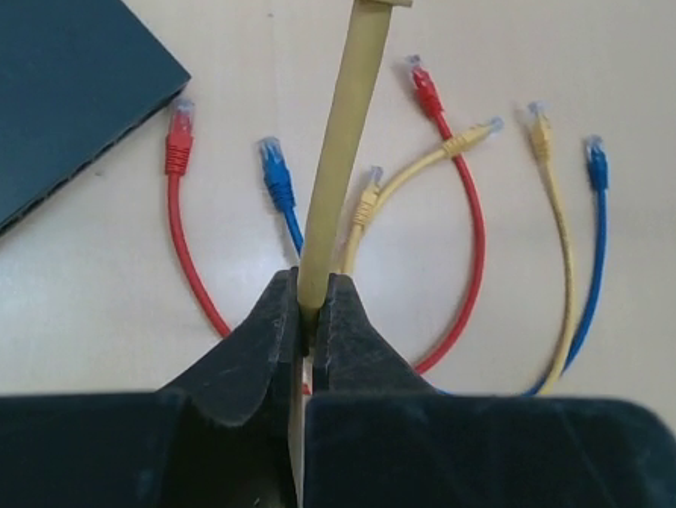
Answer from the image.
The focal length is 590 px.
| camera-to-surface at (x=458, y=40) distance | 42.7cm. |
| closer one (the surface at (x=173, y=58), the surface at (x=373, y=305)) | The surface at (x=173, y=58). |
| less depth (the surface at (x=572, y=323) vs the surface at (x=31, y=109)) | The surface at (x=31, y=109). |
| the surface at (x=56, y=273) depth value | 28.7cm. |
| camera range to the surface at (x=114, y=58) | 29.1cm. |
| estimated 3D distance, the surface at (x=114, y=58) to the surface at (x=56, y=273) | 11.0cm. |
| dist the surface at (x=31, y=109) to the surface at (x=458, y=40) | 29.3cm. |
